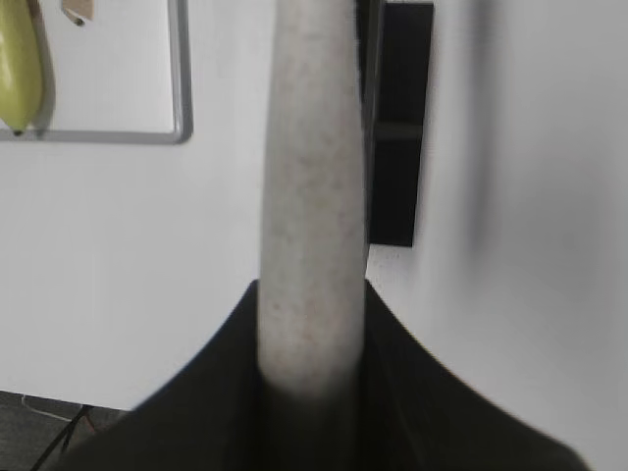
The point at (66,323) appears at a camera distance of 40 centimetres.
Comparing the knife at (312,196) and the point at (218,77), the more distant object is the point at (218,77).
In camera coordinates, the point at (287,217) has a depth of 9 centimetres.
In this image, the depth of the point at (118,107) is roughly 36 centimetres.
Looking through the camera, the point at (581,54) is about 30 centimetres away.
From the point at (554,207) to the knife at (312,196) it is 29 centimetres.
